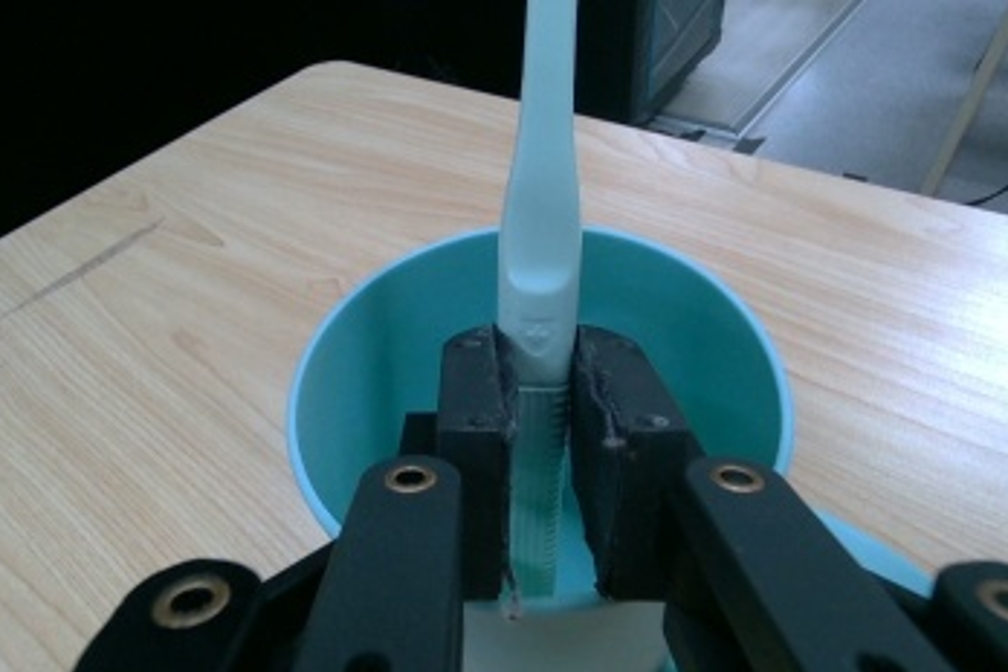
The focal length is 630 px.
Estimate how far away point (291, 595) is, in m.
0.065
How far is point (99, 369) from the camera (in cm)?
27.0
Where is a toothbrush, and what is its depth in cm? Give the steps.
Location: (540, 227)
Endpoints: (500, 296), (578, 299)
Apparent size = sqrt((578 - 500)**2 + (299 - 296)**2) = 78 px
Actual size ~ 1.2 cm
Distance = focal length * actual size / apparent size = 630 * 1.2 / 78 = 9.7 cm
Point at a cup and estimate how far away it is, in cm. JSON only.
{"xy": [583, 644], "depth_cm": 8.8}
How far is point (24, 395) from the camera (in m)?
0.264
